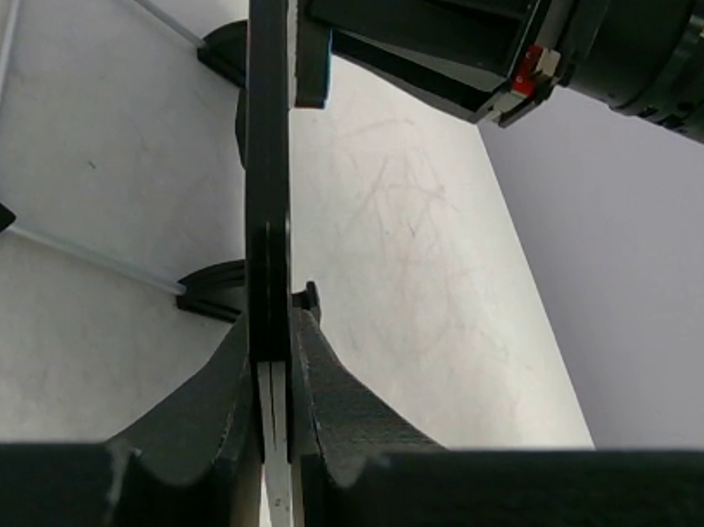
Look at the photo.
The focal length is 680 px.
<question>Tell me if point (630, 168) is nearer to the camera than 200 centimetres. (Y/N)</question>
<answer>Y</answer>
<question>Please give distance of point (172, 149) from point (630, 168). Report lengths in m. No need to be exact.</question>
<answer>approx. 0.61 metres</answer>
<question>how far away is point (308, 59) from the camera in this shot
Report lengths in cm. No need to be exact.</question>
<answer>approx. 27 centimetres</answer>
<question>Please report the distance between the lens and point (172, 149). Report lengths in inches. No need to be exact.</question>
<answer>approx. 12 inches</answer>
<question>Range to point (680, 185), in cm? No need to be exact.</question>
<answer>approx. 76 centimetres</answer>
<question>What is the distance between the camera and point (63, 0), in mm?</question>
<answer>approx. 282 millimetres</answer>
